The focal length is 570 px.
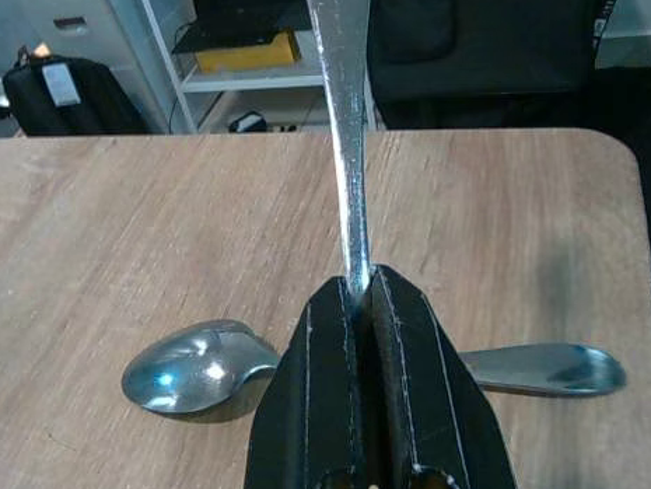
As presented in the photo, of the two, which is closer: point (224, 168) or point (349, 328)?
point (349, 328)

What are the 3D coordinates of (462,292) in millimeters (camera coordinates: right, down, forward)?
(56, 19, 234)

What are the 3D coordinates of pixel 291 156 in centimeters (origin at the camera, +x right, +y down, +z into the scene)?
(-1.9, -5.1, 32.1)

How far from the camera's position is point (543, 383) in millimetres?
196

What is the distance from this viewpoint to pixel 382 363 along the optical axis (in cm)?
8.1

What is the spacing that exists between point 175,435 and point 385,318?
0.16 m

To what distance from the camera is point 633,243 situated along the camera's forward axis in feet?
0.77

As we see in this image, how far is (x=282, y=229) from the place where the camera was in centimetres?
28.2

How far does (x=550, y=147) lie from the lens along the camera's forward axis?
0.915 feet

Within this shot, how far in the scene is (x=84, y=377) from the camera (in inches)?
9.62

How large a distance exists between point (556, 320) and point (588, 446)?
48mm

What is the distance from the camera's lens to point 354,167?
0.361ft

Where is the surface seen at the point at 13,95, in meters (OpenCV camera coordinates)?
(-0.683, -0.325, 1.194)

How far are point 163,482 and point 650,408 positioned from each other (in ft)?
0.55

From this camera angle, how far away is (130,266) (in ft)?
0.94

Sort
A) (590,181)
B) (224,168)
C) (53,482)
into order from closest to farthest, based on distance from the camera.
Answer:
1. (53,482)
2. (590,181)
3. (224,168)

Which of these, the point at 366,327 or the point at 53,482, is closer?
the point at 366,327

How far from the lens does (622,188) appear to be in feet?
0.83

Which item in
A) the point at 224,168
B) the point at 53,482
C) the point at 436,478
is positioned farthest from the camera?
the point at 224,168

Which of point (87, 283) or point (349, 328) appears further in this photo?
point (87, 283)

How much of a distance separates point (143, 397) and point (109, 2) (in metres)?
1.18

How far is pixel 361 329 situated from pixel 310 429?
30 millimetres
